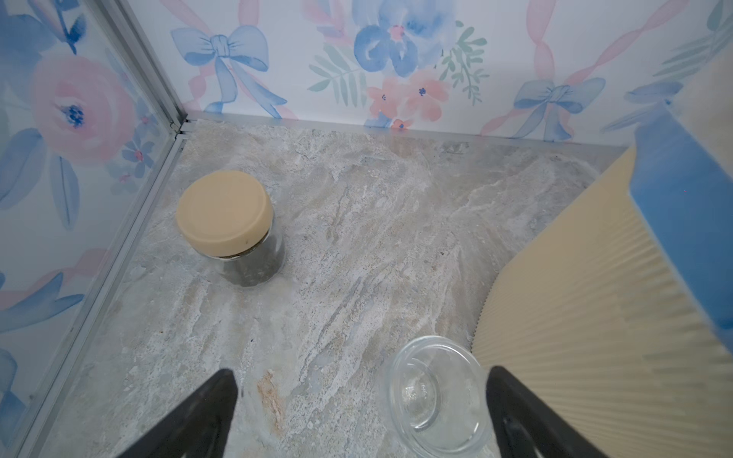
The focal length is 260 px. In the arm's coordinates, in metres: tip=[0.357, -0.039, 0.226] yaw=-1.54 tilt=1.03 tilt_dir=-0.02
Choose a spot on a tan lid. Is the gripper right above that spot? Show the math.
Tan lid: pixel (225, 207)
Going straight down, the gripper lands at: (345, 394)
Offset right in the image ≈ -0.120 m
Offset up in the image ≈ 0.140 m
Image right, in the arm's axes = (cos(yaw), sin(yaw)) = (cos(-1.54), sin(-1.54)) = (0.031, -1.000)
Image up, in the arm's axes = (-sin(yaw), cos(yaw)) = (1.000, 0.031)
Move = offset right × image right + offset up × image up = -0.120 × (0.031, -1.000) + 0.140 × (1.000, 0.031) = (0.136, 0.124) m
Goal = tip + move = (0.357, -0.039) + (0.136, 0.124) = (0.493, 0.085) m
Length of the move = √(0.136² + 0.124²) = 0.184 m
Lined up (within 0.02 m)? 0.184 ≥ 0.02, so no
